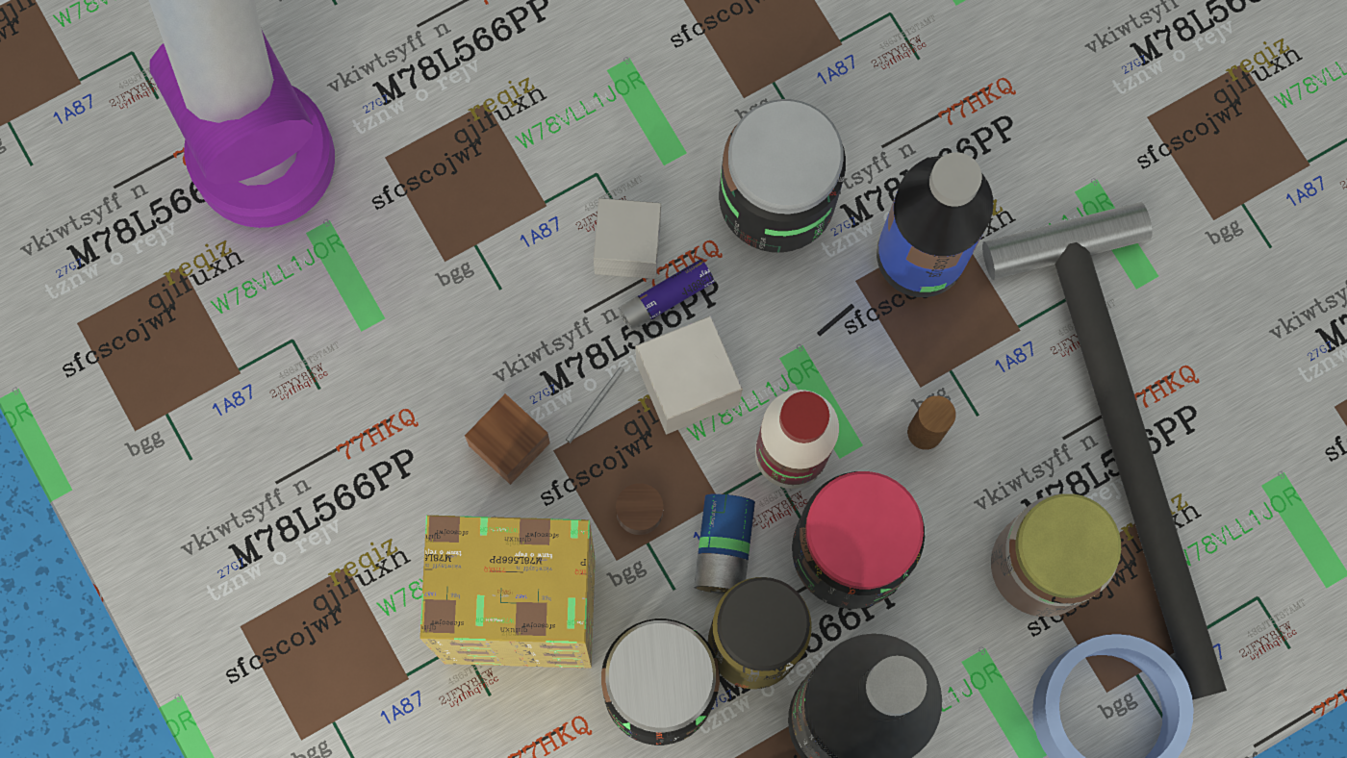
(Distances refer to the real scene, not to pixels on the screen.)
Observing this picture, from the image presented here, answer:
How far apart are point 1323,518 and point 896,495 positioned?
0.311m

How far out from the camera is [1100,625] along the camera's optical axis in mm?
1491

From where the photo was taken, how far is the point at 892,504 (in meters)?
1.404

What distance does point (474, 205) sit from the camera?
154.5 centimetres

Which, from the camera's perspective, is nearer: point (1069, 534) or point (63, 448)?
point (1069, 534)

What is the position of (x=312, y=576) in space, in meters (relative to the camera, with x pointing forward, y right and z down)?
(1.491, -0.236, 0.129)

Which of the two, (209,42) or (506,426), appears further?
(506,426)

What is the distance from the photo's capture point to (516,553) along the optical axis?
1323 millimetres

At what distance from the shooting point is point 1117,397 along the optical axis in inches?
58.95

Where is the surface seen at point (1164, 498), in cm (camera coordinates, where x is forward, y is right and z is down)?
(148.8, 32.1, 7.8)

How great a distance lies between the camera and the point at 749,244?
1535 millimetres

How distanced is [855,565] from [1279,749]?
1.171 m

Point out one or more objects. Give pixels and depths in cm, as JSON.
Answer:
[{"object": "hammer", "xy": [1120, 412], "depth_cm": 149.5}]

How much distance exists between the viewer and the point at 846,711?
125.6 cm

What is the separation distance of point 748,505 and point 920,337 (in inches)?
6.69

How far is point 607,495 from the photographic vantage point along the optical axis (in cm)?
150.5

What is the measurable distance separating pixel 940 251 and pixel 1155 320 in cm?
19.9
